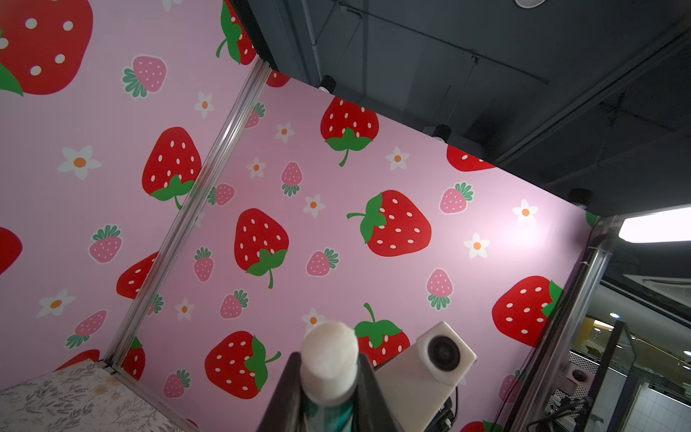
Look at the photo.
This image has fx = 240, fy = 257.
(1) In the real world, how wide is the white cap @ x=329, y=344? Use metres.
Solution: 0.016 metres
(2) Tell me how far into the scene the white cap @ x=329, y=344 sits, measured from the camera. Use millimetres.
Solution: 71 millimetres
